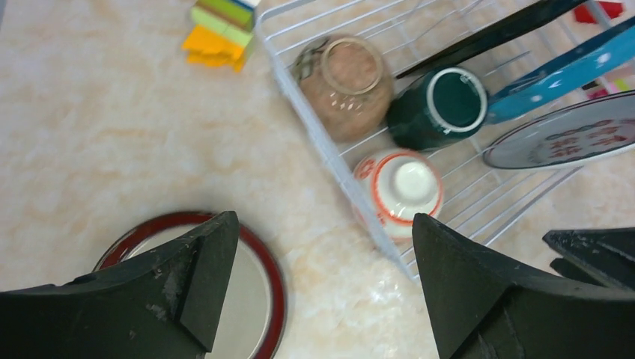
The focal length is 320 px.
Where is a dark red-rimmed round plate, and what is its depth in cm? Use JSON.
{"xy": [254, 304], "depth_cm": 36.4}
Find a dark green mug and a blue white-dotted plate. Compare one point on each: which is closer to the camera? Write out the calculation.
Dark green mug: pixel (437, 111), depth ≈ 33.5 cm
Blue white-dotted plate: pixel (603, 52), depth ≈ 27.6 cm
Compare the depths: 27.6 < 33.5
Closer: blue white-dotted plate
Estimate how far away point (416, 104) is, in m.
0.35
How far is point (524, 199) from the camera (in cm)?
45.8
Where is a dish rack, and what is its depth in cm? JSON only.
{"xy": [493, 194], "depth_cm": 45.0}
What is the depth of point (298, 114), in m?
0.42
